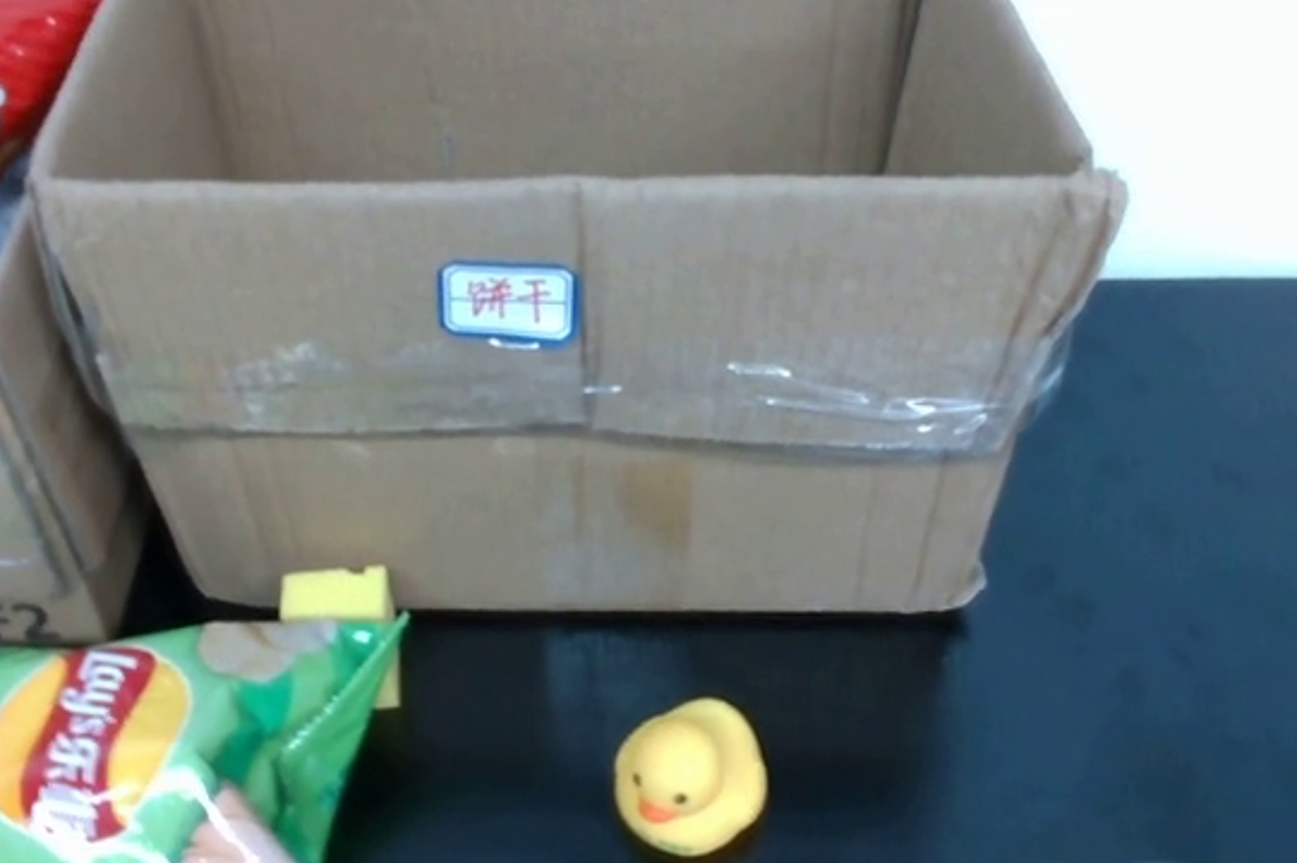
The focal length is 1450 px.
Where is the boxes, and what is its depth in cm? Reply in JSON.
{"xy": [555, 492], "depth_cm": 47.5}
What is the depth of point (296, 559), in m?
0.515
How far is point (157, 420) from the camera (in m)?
0.456
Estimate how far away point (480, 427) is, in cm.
44.6
